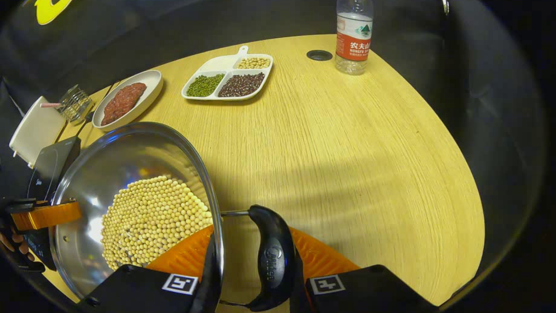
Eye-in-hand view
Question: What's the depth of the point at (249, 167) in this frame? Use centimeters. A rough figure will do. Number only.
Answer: 23

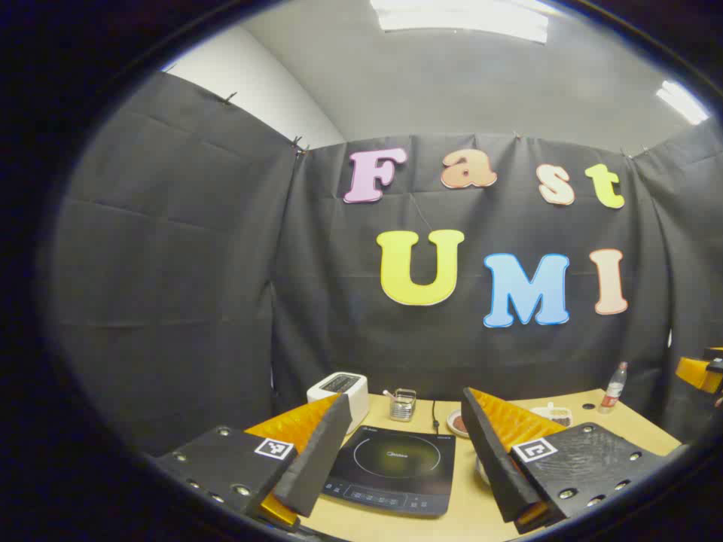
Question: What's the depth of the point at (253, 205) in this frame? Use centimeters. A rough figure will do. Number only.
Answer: 97

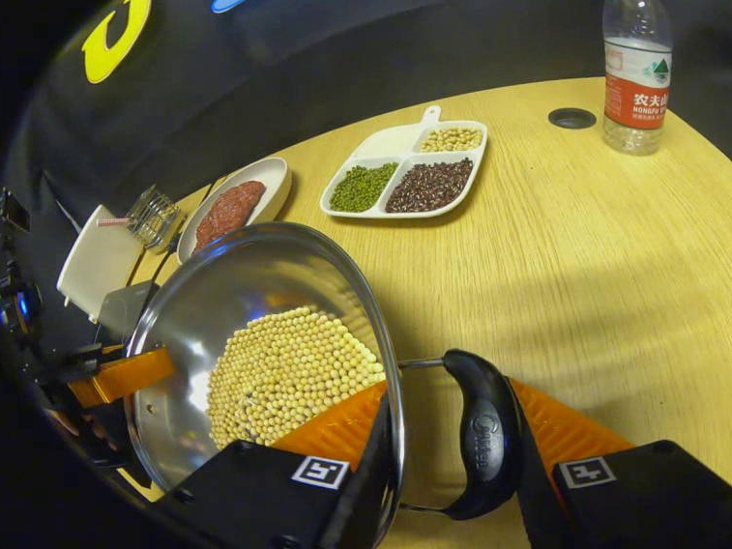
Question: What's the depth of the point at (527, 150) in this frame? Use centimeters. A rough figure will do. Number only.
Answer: 25

